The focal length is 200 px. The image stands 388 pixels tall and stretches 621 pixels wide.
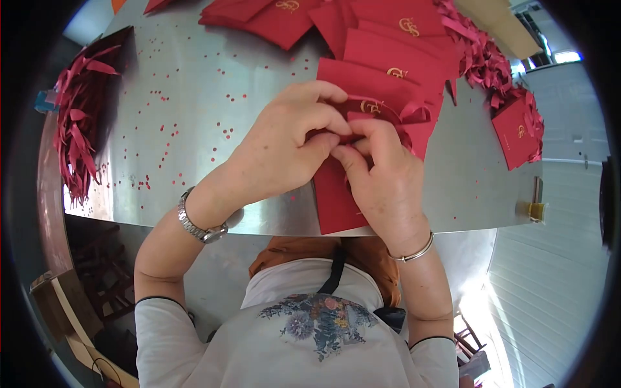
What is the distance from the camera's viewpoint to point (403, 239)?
177mm

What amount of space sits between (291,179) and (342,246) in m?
0.357

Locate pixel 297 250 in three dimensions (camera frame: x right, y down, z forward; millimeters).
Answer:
(-33, 94, 395)

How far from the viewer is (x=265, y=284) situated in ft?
1.186

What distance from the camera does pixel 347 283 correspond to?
1.139 ft

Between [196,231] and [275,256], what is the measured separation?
241 mm

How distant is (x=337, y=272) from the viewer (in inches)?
14.19

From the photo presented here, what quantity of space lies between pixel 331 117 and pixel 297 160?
0.152 ft

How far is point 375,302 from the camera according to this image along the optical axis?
1.152 ft

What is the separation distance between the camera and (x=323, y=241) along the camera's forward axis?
1.406 feet

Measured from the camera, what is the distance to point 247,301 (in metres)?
0.362

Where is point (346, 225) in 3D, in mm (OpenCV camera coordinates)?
(43, 27, 255)

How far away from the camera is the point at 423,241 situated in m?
0.184

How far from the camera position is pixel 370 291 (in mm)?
362

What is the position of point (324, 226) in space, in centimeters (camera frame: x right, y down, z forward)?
(1.3, 2.9, 25.3)
